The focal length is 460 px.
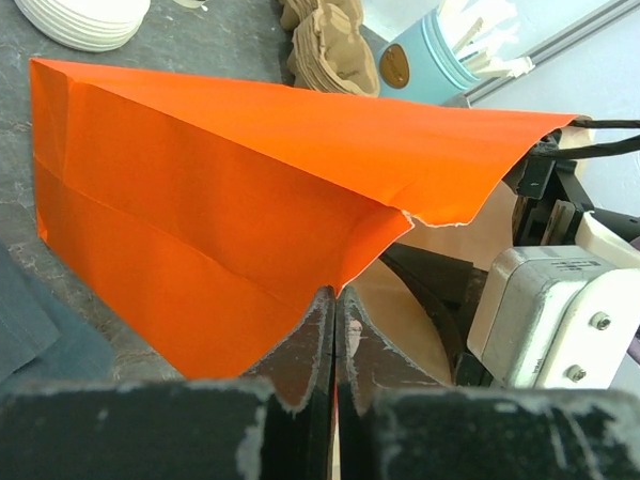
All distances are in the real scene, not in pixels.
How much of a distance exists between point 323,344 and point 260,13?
1.822 feet

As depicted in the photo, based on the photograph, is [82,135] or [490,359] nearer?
[490,359]

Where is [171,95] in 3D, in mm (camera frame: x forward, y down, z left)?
(226, -70, 71)

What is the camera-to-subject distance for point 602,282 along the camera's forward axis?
129 mm

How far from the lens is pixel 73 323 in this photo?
0.30 m

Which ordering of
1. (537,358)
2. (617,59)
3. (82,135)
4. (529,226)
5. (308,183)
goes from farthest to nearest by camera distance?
(617,59)
(82,135)
(529,226)
(308,183)
(537,358)

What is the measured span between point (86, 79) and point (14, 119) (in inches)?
4.97

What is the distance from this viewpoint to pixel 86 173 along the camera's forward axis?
10.04 inches

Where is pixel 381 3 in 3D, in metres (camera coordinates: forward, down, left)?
(0.750, -0.388, -0.102)

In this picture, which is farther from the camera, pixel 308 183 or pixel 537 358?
pixel 308 183

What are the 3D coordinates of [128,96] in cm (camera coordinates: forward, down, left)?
(22.1, -6.7, 9.0)

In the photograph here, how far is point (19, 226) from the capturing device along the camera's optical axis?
0.997 feet

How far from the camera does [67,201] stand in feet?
0.90

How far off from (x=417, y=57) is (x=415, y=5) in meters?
0.28

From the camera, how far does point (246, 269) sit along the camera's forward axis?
0.20 metres

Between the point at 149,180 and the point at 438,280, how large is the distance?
166 millimetres

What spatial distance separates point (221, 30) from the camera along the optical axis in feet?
1.65

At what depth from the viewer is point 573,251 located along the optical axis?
14.9cm

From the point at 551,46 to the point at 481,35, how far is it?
46.5 centimetres

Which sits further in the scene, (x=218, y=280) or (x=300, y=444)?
(x=218, y=280)

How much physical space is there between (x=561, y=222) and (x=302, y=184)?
0.11 metres

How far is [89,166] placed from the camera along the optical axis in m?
0.25

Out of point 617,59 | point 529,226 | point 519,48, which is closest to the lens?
point 529,226
